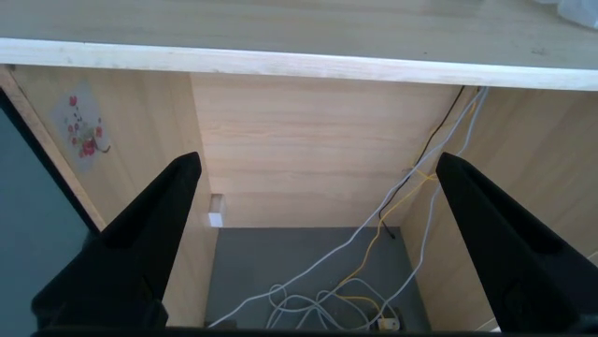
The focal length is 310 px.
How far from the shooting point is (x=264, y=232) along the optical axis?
1381 millimetres

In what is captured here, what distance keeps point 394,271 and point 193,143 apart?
94.6cm

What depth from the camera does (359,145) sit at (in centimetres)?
107.5

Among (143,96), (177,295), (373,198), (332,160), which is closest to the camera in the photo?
(143,96)

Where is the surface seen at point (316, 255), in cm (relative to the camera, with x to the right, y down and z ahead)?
(6.4, 33.6, 133.2)

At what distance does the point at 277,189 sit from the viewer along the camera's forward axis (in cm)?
120.3

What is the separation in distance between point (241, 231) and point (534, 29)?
48.25 inches

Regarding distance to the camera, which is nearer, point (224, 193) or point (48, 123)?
point (48, 123)

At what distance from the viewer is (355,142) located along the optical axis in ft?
3.487

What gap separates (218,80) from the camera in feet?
2.803

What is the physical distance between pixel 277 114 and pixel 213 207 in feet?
1.440

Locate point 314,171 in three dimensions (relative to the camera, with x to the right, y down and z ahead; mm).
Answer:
(48, -13, 1148)

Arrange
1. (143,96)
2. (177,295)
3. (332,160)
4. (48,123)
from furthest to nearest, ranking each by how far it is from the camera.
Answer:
(332,160), (177,295), (143,96), (48,123)

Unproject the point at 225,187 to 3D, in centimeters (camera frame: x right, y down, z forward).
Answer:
(-28.0, 4.5, 116.5)

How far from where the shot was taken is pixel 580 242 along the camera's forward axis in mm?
662

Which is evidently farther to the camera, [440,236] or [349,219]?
[349,219]

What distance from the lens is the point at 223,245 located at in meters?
1.332

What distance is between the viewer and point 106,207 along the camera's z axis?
1.453ft

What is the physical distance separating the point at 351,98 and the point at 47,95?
29.65 inches

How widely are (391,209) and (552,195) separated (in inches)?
26.19

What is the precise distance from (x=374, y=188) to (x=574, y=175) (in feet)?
2.117

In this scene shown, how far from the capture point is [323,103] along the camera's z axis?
94.0 cm

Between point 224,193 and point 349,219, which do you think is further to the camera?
point 349,219
